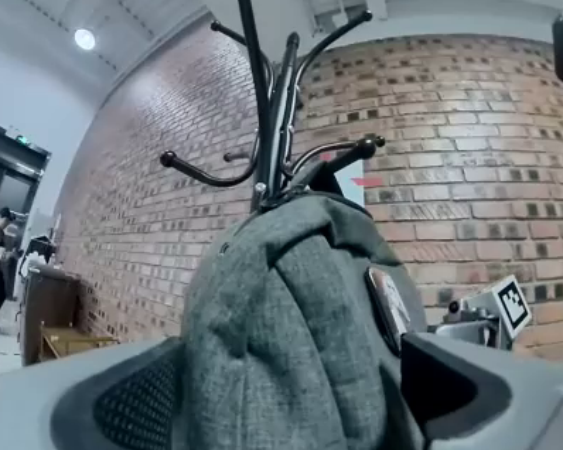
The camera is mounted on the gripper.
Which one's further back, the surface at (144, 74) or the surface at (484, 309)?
surface at (144, 74)
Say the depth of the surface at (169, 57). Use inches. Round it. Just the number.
97
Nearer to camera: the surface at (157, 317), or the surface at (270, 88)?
surface at (270, 88)
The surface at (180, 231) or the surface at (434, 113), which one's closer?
surface at (434, 113)
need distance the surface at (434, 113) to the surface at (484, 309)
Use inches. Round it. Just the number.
30
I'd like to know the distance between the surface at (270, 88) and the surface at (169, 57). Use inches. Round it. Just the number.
135
